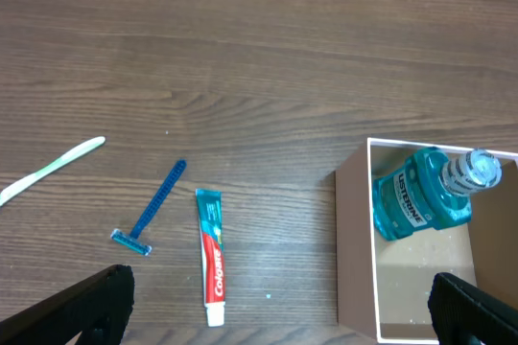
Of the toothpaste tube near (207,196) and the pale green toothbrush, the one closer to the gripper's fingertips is the toothpaste tube.
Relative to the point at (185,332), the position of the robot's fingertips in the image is higher.
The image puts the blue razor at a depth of 33.5cm.
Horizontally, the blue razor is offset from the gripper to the left.
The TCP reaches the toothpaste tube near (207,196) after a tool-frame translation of 8.3cm left, 10.9cm down and 23.7cm forward.
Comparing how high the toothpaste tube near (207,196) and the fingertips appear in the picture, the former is higher.
